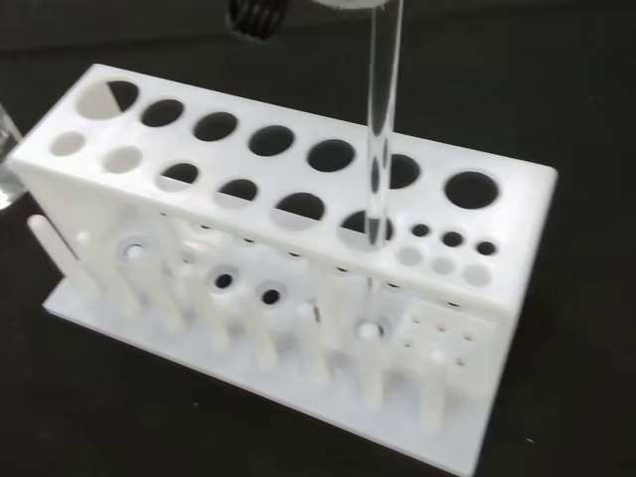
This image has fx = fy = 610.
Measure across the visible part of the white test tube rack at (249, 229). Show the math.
Physical size ≈ 13.1 cm
Edges: (223, 379), (297, 112)
Size in the image = sqrt((297 - 223)^2 + (379 - 112)^2) = 277 px
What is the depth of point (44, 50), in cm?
47.1
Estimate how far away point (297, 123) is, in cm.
26.9
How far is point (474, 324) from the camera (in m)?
0.282
